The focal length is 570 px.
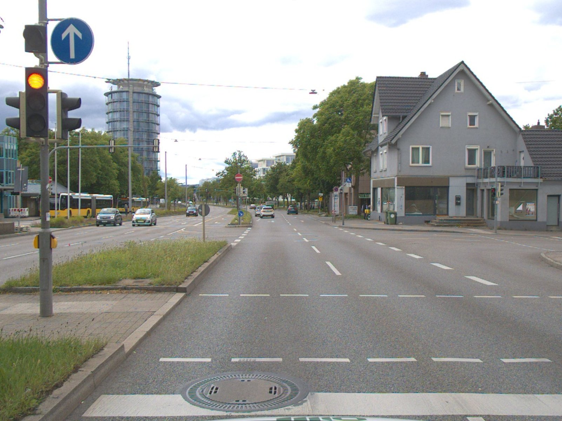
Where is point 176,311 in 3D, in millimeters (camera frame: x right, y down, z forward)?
(-1539, 1415, 8392)

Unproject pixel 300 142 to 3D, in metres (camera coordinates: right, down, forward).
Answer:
(2.19, -7.16, 62.92)

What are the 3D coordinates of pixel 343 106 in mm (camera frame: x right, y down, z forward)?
(6782, -10817, 61610)

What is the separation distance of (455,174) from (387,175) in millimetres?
5913

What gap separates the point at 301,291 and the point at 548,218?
35.0m

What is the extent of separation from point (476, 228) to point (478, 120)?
9226 millimetres

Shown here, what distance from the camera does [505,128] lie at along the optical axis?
4374 cm

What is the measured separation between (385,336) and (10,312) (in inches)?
205

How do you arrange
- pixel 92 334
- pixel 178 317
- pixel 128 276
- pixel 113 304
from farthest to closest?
pixel 128 276
pixel 113 304
pixel 178 317
pixel 92 334

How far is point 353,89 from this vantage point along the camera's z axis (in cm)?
6182

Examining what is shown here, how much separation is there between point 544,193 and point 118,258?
116ft

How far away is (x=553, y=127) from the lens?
5197cm

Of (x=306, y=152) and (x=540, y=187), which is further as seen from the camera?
(x=306, y=152)

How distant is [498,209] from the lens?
4006 cm

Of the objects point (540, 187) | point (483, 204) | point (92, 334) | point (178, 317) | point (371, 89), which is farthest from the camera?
point (371, 89)

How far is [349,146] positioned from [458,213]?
16914 millimetres

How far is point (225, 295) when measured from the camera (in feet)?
32.2

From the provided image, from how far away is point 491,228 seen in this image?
39278 mm

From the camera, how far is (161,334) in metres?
6.89

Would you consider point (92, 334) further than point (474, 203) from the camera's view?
No

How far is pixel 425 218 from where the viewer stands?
43780 millimetres

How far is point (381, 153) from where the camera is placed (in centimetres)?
4952
